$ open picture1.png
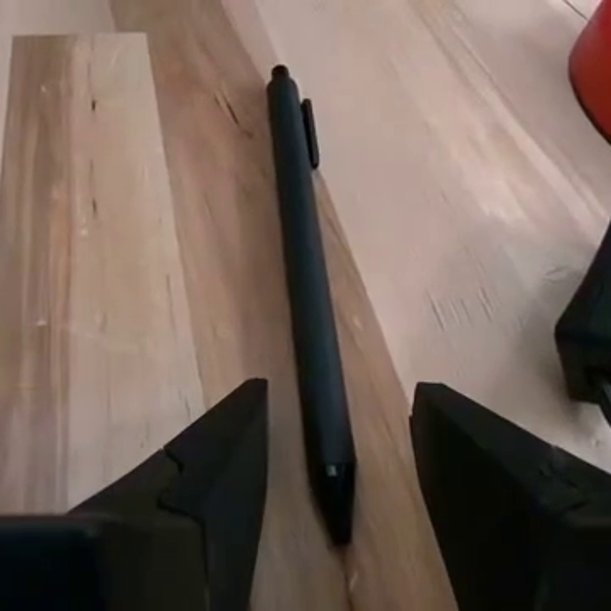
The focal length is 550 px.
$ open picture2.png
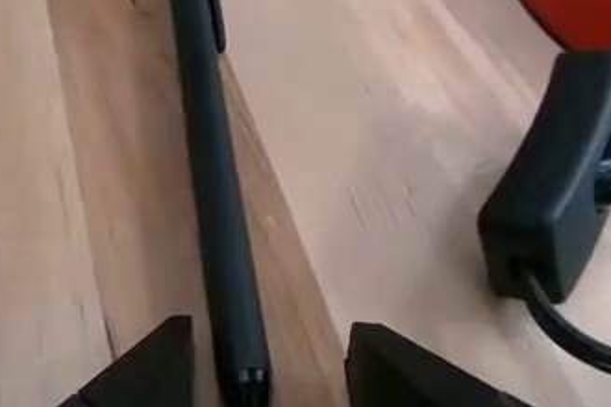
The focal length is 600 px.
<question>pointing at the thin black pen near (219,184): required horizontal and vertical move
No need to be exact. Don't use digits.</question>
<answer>one centimetre left / two centimetres up</answer>
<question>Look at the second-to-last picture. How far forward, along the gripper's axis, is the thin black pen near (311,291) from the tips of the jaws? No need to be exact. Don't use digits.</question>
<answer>three centimetres</answer>
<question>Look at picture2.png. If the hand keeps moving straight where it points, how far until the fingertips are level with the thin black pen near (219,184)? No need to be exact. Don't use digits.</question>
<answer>three centimetres</answer>
